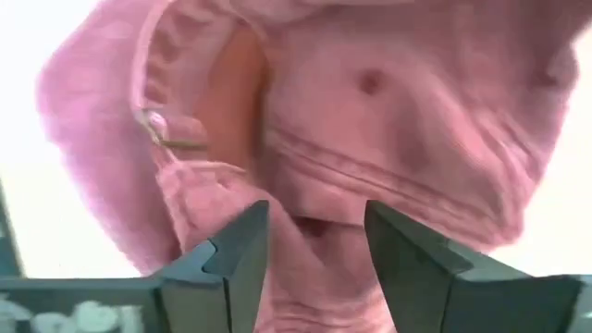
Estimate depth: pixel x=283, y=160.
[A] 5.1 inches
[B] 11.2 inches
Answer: [A]
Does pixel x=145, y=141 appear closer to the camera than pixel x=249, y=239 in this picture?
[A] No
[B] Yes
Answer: [A]
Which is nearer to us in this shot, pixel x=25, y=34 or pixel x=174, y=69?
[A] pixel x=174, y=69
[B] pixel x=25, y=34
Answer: [A]
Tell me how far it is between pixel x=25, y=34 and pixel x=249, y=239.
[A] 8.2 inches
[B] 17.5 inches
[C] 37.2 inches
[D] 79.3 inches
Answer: [A]
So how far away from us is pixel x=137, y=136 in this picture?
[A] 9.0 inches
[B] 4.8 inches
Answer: [B]
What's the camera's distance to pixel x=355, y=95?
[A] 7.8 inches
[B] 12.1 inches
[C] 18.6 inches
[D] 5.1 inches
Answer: [D]
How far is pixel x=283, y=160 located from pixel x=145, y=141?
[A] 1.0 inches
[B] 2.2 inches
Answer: [B]
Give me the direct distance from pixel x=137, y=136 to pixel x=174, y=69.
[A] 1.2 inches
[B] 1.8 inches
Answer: [A]
